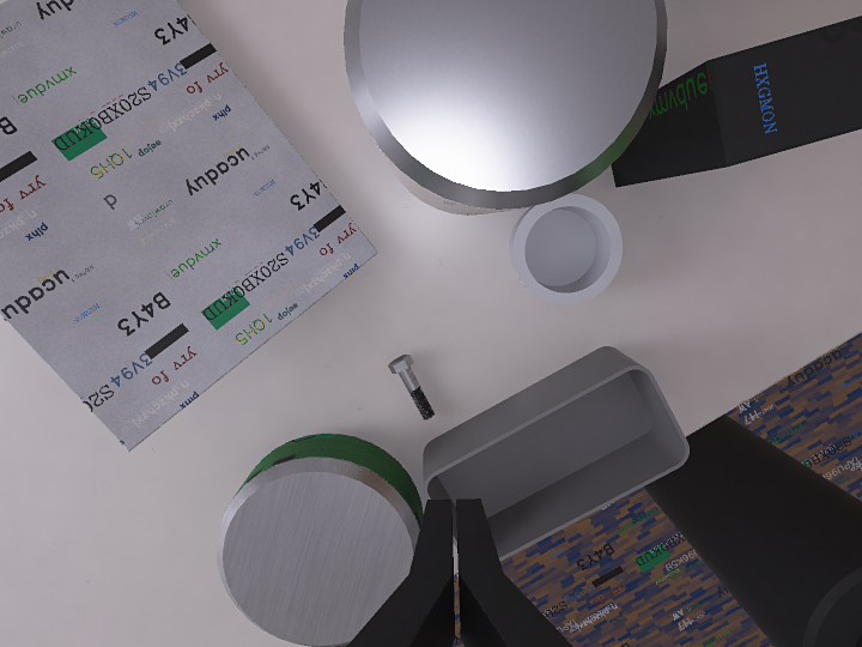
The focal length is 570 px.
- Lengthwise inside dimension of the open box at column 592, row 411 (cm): 9.7
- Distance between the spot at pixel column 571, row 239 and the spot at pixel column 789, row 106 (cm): 10.1
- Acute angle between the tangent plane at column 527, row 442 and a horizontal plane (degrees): 0
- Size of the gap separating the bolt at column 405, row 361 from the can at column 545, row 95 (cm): 6.3
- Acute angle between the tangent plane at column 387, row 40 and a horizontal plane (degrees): 0
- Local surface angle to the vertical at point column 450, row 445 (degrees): 0
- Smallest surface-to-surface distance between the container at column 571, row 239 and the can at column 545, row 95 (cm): 0.5
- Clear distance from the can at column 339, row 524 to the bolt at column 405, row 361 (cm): 2.2
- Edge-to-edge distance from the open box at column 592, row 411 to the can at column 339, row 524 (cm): 0.8
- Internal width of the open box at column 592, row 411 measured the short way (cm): 4.4
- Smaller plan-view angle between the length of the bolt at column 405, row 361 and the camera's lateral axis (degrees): 63
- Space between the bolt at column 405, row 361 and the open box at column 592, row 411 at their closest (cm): 1.1
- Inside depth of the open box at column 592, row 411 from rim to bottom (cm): 3.3
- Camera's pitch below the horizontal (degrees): 80
